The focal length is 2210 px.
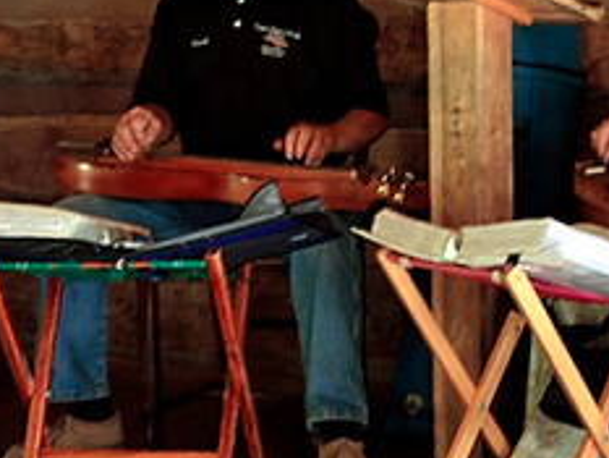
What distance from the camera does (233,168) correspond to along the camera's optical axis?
464cm

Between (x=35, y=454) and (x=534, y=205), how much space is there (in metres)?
1.20

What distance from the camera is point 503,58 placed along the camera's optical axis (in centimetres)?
428

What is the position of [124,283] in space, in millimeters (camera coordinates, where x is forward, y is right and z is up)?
(6189, -473, -148)

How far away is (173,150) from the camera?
5.71 meters

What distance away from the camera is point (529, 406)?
423 cm

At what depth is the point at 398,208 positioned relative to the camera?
4.50 meters

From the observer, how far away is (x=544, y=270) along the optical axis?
361 centimetres

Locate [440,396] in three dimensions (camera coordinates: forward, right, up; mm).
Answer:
(4371, 265, -328)

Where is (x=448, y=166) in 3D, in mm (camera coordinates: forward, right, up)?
(4258, 273, 120)

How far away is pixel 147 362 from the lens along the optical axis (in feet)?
19.1

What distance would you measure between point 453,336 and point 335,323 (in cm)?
45

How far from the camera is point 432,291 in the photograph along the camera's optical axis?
4459mm

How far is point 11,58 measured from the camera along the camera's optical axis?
6.23 metres
